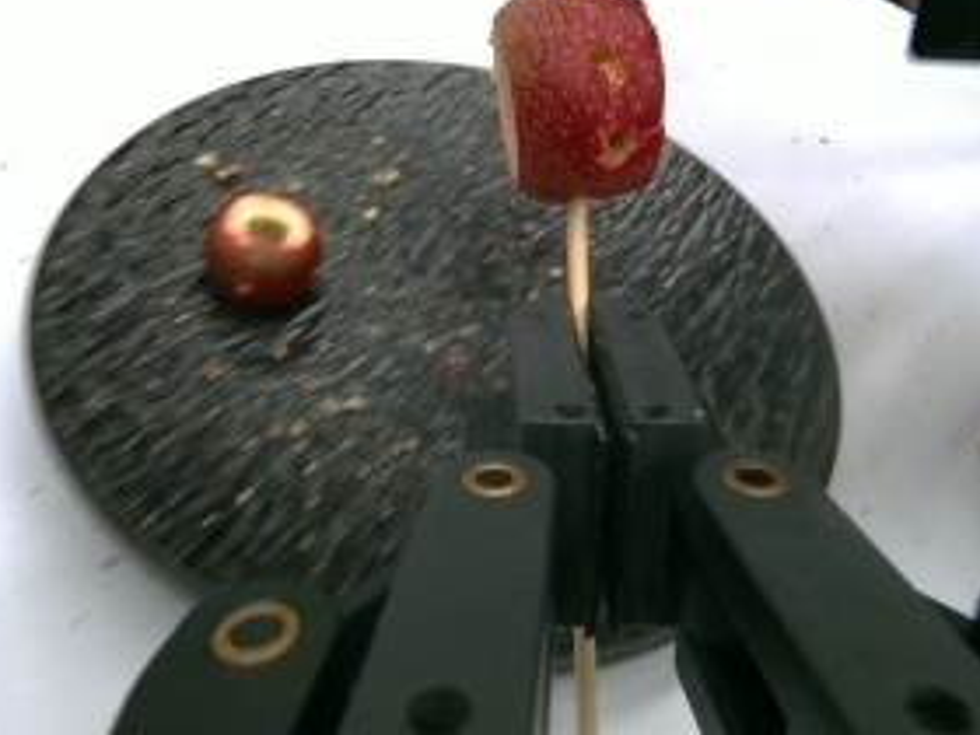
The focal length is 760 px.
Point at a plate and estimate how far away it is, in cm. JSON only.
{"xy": [159, 474], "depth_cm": 15.5}
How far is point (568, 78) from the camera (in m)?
0.09
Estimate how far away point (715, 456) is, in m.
0.07
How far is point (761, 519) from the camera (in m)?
0.07
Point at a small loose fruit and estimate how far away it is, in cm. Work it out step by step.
Position in the image: (264, 250)
Edge pixels: (204, 250), (320, 250)
Size in pixels = 320 - 204 = 116 px
Real size ~ 2.8 cm
Depth = focal length * real size / size in pixels = 760 * 2.8 / 116 = 18.3 cm
